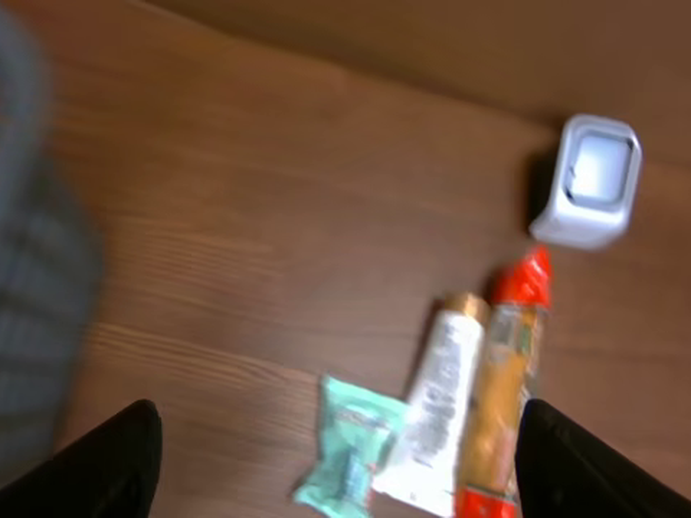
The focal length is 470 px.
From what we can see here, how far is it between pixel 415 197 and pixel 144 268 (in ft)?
1.04

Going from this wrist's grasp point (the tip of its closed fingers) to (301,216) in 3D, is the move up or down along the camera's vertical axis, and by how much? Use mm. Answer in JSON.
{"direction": "up", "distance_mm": 82}

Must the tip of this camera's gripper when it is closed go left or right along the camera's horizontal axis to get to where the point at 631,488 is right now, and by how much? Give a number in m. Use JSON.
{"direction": "right", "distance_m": 0.040}

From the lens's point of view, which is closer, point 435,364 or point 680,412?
point 435,364

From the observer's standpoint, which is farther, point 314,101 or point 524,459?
point 314,101

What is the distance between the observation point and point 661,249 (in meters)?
0.60

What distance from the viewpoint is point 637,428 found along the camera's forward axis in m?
0.53

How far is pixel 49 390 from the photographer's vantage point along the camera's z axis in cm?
37.2

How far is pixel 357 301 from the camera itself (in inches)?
20.28

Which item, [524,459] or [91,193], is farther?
[91,193]

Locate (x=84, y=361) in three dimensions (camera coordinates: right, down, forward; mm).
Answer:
(-257, 101, 449)

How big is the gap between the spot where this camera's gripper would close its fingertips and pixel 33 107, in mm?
217

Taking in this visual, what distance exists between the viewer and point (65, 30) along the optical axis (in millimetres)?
543

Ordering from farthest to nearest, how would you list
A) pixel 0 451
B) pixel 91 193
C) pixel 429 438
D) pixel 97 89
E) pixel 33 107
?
pixel 97 89
pixel 91 193
pixel 429 438
pixel 0 451
pixel 33 107

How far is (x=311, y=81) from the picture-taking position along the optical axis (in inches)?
22.95

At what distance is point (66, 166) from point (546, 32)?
0.54 m

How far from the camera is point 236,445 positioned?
1.487 ft

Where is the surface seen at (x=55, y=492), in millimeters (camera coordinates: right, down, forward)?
(-39, 32, 61)

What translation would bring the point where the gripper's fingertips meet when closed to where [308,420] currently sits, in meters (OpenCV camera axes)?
(-0.034, 0.130, 0.377)

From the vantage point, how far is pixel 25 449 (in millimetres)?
344

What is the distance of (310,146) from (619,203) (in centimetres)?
35.7

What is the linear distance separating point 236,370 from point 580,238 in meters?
0.42

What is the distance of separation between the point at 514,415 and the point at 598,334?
0.595ft

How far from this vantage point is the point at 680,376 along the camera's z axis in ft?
1.83

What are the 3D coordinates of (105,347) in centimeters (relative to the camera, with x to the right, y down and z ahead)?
(-23.9, 8.8, 45.6)

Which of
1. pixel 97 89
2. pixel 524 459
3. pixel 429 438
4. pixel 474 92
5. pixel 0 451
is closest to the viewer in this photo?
pixel 524 459

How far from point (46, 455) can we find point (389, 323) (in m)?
0.35
